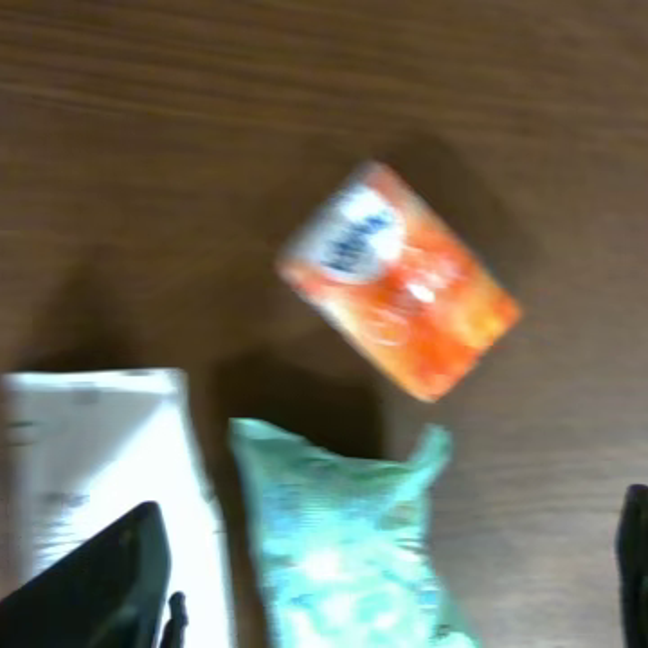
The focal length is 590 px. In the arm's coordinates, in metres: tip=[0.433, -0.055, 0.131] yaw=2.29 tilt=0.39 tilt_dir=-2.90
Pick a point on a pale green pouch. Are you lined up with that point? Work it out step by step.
Pale green pouch: at (351, 587)
Where the gripper would land: (310, 370)
Error right in the picture: about 0.013 m
Error up in the picture: about -0.072 m
Picture right, in the arm's axes = (cos(yaw), sin(yaw)) = (cos(2.29), sin(2.29)) = (-0.659, 0.752)
Picture up, in the arm's axes = (-sin(yaw), cos(yaw)) = (-0.752, -0.659)
Move = error right * picture right + error up * picture up = 0.013 * (-0.659, 0.752) + (-0.072) * (-0.752, -0.659) = (0.046, 0.057) m
Target = tip + move = (0.433, -0.055) + (0.046, 0.057) = (0.479, 0.002) m
Length of the move = sqrt(0.046^2 + 0.057^2) = 0.073 m
Lined up (within 0.02 m)? 0.073 >= 0.02, so no
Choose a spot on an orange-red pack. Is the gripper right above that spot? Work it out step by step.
Orange-red pack: at (375, 261)
Where the gripper would land: (310, 370)
Error right in the picture: about 0.021 m
Error up in the picture: about 0.043 m
Picture right, in the arm's axes = (cos(yaw), sin(yaw)) = (cos(2.29), sin(2.29)) = (-0.659, 0.752)
Picture up, in the arm's axes = (-sin(yaw), cos(yaw)) = (-0.752, -0.659)
Move = error right * picture right + error up * picture up = 0.021 * (-0.659, 0.752) + 0.043 * (-0.752, -0.659) = (-0.046, -0.013) m
Target = tip + move = (0.433, -0.055) + (-0.046, -0.013) = (0.387, -0.068) m
Length of the move = sqrt((-0.046)^2 + (-0.013)^2) = 0.048 m
Lined up (within 0.02 m)? 0.048 >= 0.02, so no
